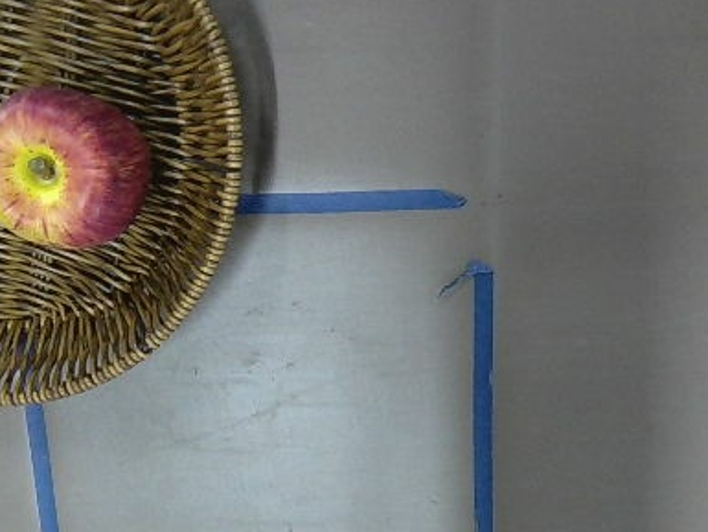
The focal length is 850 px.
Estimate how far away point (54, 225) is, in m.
0.362
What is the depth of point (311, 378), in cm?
44.3
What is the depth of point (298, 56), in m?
0.402
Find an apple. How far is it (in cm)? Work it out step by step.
Location: (57, 159)
Edge pixels: (25, 238), (95, 98)
Span in pixels = √((95 - 25)² + (238 - 98)²) = 157 px
Actual span ≈ 6.7 cm
Depth = focal length · actual span / span in pixels = 850 · 6.7 / 157 = 36.3 cm
